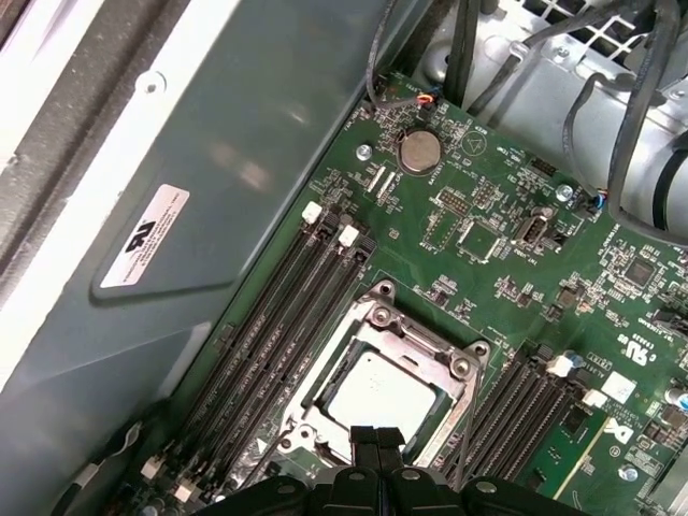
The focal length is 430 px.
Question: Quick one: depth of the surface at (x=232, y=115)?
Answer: 11.3 centimetres

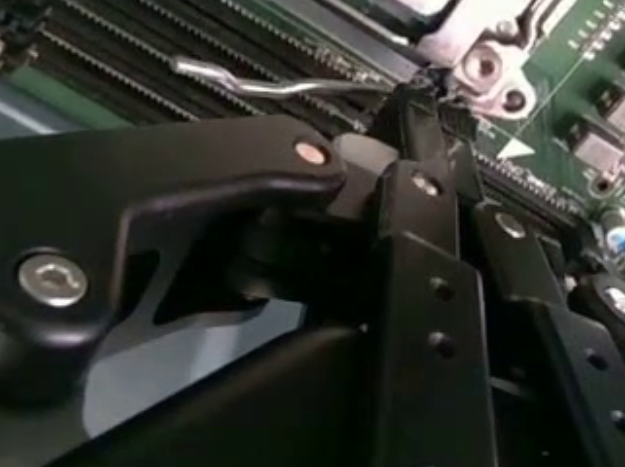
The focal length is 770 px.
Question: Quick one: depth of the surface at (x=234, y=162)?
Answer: 10.2 centimetres

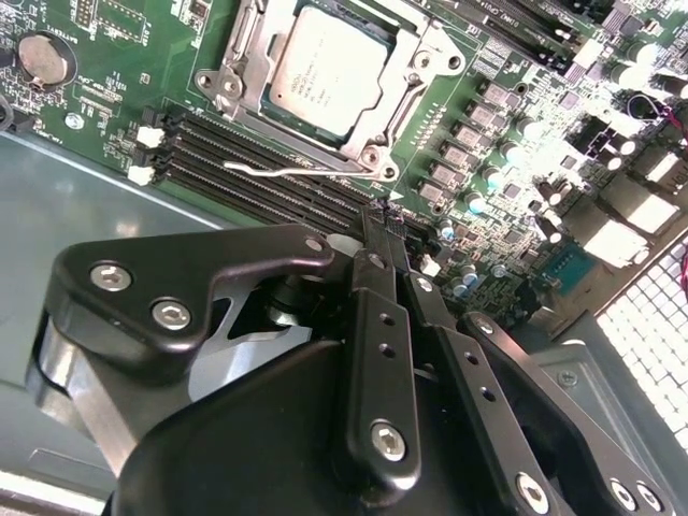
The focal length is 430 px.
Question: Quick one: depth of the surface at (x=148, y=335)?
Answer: 6.6 centimetres

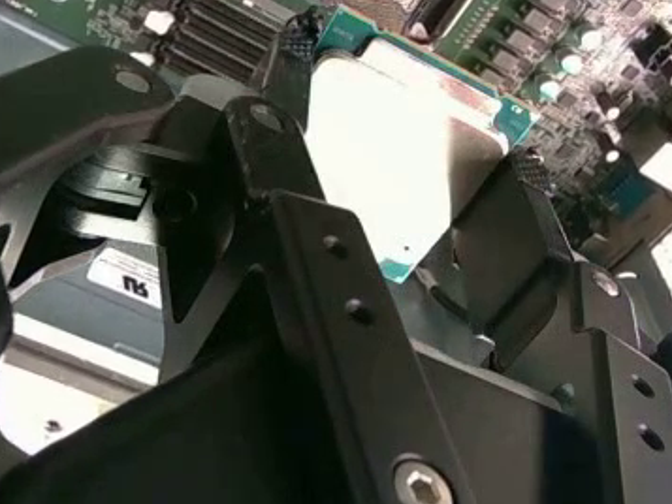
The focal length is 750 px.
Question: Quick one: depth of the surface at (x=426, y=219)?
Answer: 15.9 centimetres

